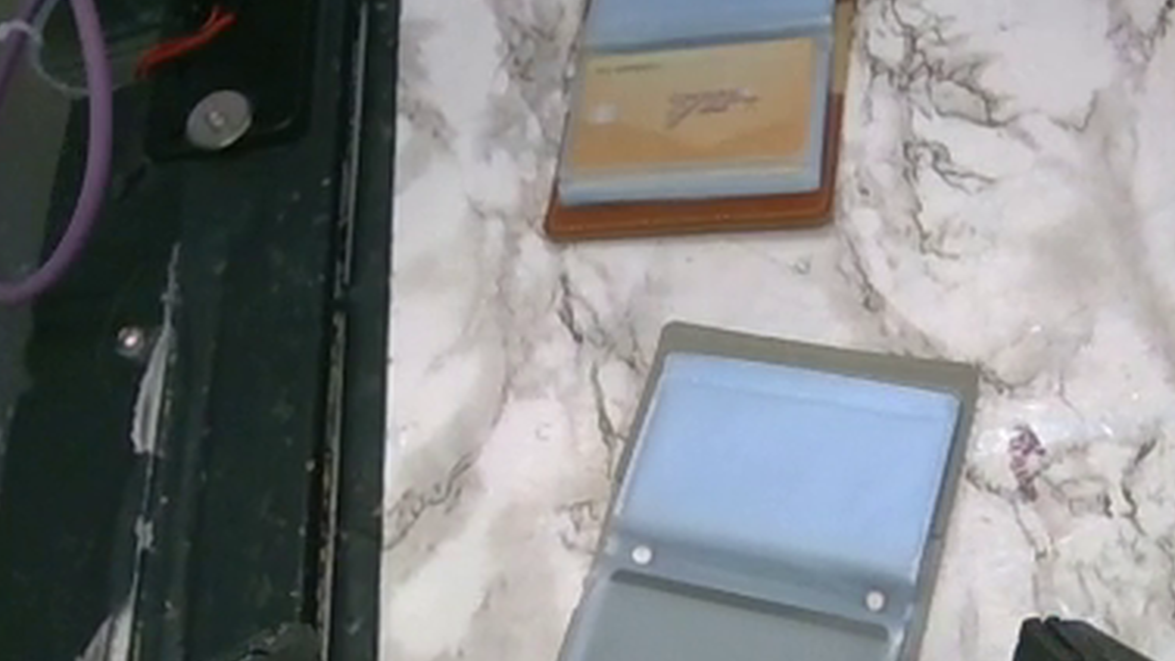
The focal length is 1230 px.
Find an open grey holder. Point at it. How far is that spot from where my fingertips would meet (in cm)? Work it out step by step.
Where the fingertips would meet: pixel (672, 656), depth ~ 14.9 cm
Open grey holder: pixel (758, 597), depth ~ 35.7 cm
Forward = object depth - fingertip depth = 35.7 - 14.9 = 20.8 cm
Right of the fingertips ~ 1.7 cm
Down from the fingertips ~ 1.0 cm
Straight-line distance = sqrt(forward**2 + right**2 + down**2) = sqrt(20.8**2 + 1.7**2 + 1.0**2) = 20.9 cm
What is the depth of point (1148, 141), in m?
0.404
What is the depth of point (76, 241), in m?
0.471
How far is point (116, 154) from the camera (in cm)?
50.3
